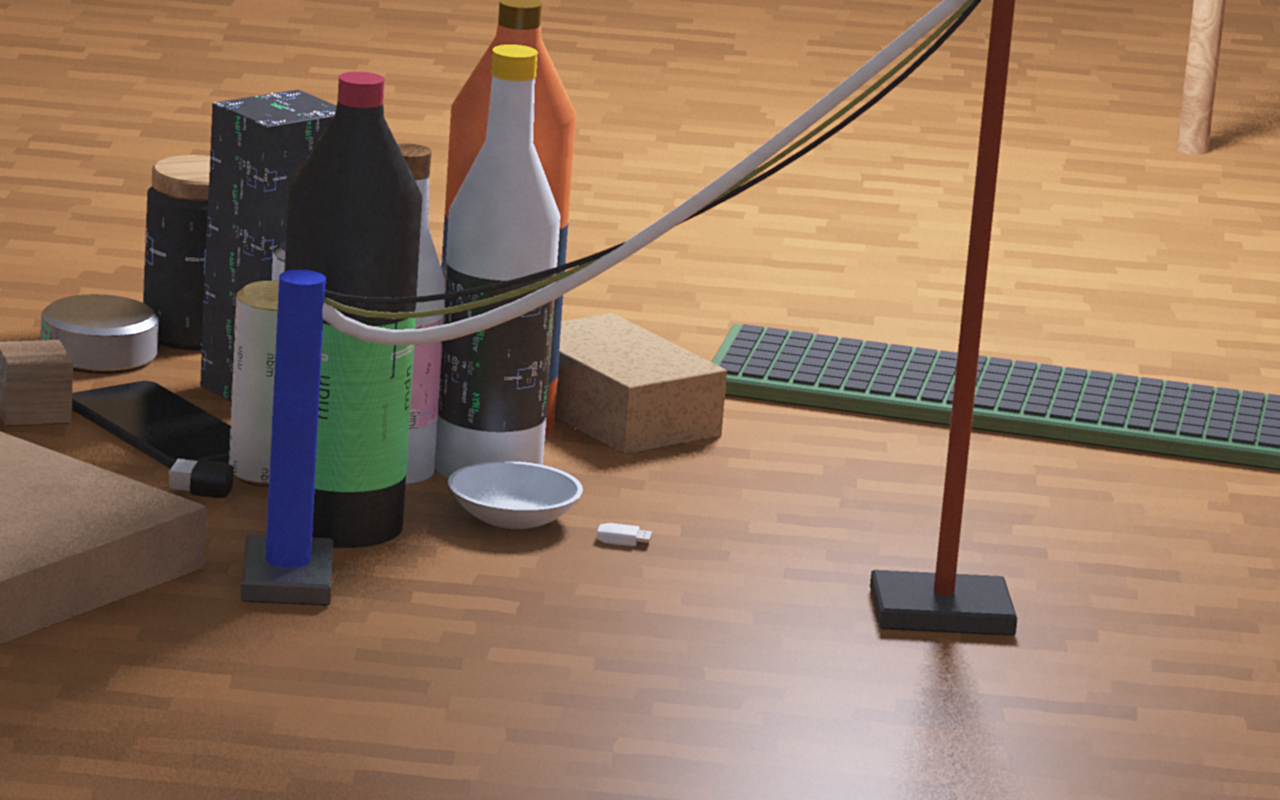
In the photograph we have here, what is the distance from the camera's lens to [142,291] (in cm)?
352.6

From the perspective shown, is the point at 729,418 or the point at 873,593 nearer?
the point at 873,593

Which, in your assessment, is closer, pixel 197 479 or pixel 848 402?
pixel 197 479

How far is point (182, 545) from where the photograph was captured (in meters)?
2.980

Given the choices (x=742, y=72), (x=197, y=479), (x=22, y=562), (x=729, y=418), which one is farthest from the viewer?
(x=742, y=72)

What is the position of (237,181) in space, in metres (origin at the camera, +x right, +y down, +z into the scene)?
(-0.284, -0.154, 3.254)

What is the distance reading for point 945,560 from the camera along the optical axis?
300.6 centimetres

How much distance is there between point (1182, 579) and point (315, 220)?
0.636m

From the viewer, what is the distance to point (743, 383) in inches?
133.46

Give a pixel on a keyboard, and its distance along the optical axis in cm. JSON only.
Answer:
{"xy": [1004, 395], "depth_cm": 339.1}

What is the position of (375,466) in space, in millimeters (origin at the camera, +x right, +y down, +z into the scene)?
(-175, 44, 3044)

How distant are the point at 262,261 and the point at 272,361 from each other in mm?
153

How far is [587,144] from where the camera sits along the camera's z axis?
3.985 meters

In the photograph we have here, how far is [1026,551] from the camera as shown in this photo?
314.2cm

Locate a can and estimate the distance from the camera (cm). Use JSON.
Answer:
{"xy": [102, 332], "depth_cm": 333.0}

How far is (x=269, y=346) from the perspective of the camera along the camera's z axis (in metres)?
3.113

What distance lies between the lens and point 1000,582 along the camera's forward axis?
304.3 centimetres

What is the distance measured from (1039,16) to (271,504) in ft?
5.661

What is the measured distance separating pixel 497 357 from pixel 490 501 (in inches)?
3.88
